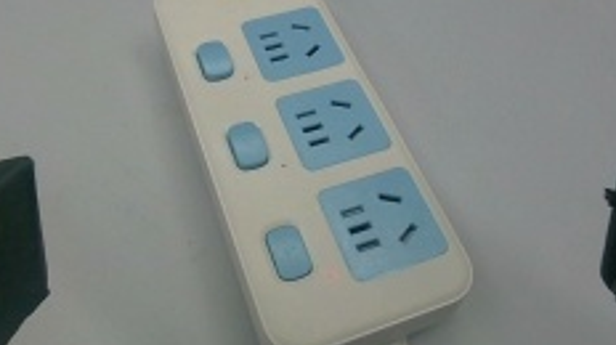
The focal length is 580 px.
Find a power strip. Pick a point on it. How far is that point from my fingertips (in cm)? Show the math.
Where the fingertips would meet: at (315, 173), depth ≈ 11.2 cm
Power strip: at (351, 261), depth ≈ 18.3 cm
Ahead = object depth - fingertip depth = 18.3 - 11.2 = 7.1 cm
Right of the fingertips ≈ 1.7 cm
Down from the fingertips ≈ 3.2 cm
Straight-line distance = √(ahead² + right² + down²) = √(7.1² + 1.7² + 3.2²) = 8.0 cm
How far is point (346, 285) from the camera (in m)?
0.179
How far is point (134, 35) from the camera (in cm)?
27.5
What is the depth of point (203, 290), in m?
0.207
